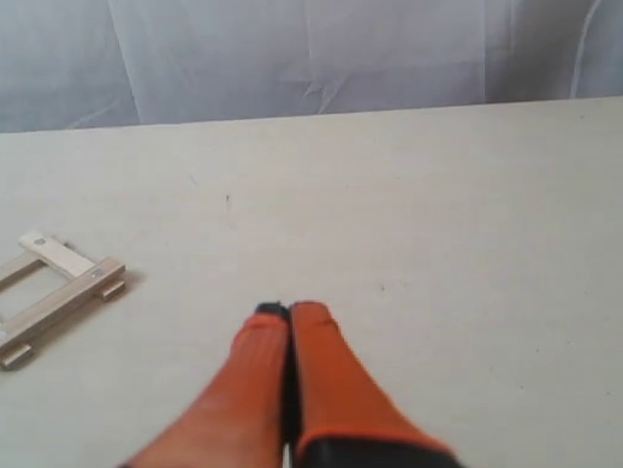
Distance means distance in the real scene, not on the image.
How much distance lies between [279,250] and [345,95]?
1.266 ft

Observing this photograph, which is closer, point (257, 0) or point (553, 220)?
point (553, 220)

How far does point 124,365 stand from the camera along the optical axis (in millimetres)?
380

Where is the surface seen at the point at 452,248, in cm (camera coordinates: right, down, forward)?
(10.9, 1.1, 46.3)

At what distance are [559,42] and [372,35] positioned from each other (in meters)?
0.23

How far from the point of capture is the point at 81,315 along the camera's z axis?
42.1 cm

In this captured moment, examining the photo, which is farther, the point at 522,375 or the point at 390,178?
the point at 390,178

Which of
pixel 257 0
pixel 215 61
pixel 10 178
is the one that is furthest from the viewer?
pixel 215 61

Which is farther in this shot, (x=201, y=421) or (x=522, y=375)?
(x=522, y=375)

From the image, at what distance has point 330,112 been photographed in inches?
31.83

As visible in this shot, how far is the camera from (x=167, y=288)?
0.44 metres

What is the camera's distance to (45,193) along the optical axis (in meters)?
0.57

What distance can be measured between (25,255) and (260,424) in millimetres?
459

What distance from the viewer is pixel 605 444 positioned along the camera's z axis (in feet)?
1.05

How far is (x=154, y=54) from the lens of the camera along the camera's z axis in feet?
2.52

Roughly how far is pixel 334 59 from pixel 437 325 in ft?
1.54

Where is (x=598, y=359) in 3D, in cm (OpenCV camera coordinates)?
(17.0, 7.3, 36.6)

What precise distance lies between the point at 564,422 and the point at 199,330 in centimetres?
22.4

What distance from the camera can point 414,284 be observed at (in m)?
0.43

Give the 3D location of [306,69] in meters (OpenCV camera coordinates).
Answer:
(-0.007, -0.219, 0.774)

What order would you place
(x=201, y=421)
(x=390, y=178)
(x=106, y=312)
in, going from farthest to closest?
(x=390, y=178)
(x=106, y=312)
(x=201, y=421)

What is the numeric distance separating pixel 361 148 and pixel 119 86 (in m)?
0.38

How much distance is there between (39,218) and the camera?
1.748ft
